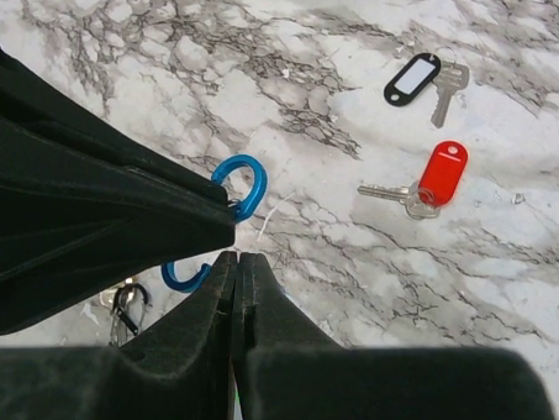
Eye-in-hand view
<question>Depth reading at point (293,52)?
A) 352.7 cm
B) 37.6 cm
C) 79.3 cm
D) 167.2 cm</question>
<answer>B</answer>
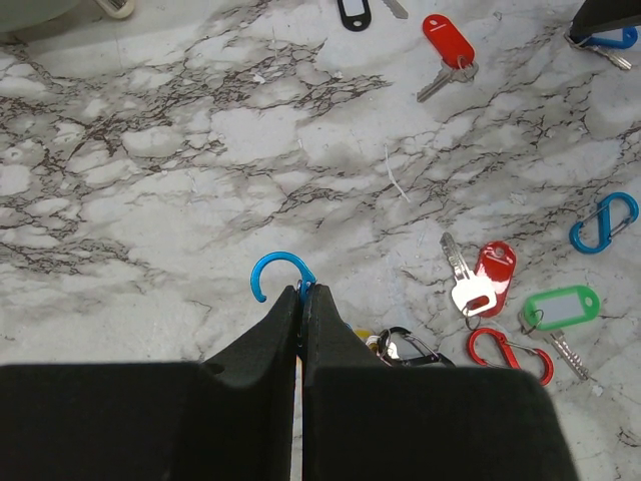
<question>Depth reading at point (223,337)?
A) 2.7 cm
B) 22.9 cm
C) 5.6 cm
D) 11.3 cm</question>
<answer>B</answer>
